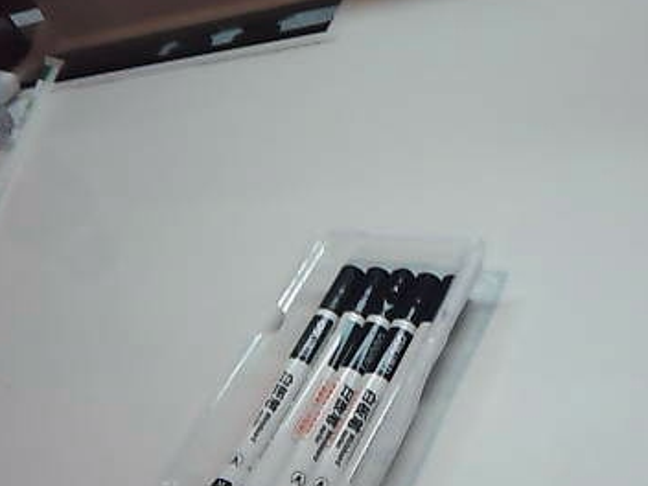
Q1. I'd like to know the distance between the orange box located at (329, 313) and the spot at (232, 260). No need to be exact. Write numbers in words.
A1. Orange box not found.

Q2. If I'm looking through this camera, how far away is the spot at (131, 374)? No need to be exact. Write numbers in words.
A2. Fifty centimetres.

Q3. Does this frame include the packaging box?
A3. Yes.

